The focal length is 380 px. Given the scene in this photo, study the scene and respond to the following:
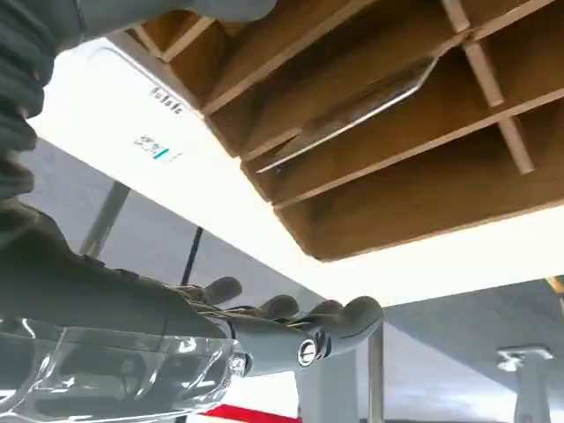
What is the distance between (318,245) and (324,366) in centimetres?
122.3

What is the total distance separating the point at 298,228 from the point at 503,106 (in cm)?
10.1

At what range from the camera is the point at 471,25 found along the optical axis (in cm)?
11.1

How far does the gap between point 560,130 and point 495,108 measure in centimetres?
3.2

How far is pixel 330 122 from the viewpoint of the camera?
0.136 metres

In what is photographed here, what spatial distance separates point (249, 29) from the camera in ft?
0.584

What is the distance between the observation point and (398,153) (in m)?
0.140

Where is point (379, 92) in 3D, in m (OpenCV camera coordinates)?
(0.033, -0.040, 0.127)

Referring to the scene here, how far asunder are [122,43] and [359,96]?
162 mm

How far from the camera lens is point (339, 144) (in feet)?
0.549

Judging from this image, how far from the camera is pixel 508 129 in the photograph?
0.122 meters

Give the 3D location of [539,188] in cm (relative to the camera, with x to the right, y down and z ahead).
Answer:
(8.7, -0.8, 12.6)

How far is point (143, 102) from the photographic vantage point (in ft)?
0.846

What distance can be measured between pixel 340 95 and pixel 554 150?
78 mm

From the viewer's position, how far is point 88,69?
24.1 cm

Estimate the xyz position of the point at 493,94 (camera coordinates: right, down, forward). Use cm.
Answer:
(6.7, -3.7, 11.8)

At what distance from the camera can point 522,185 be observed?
0.131 metres

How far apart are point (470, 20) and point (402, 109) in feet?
0.143
